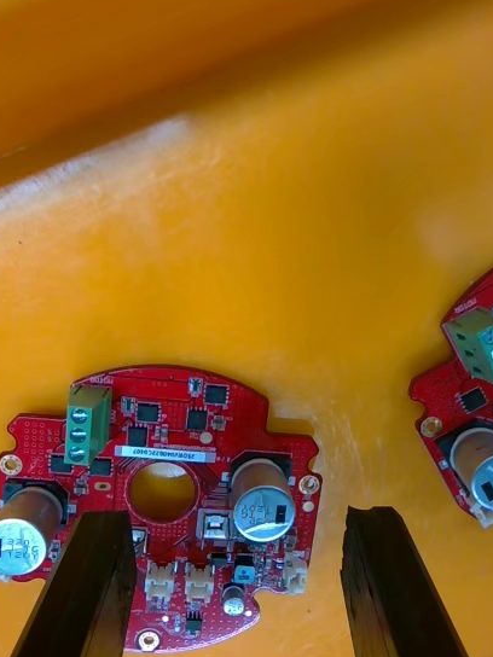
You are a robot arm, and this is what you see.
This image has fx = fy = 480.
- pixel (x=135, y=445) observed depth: 133mm
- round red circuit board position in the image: (x=193, y=419)
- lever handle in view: 0
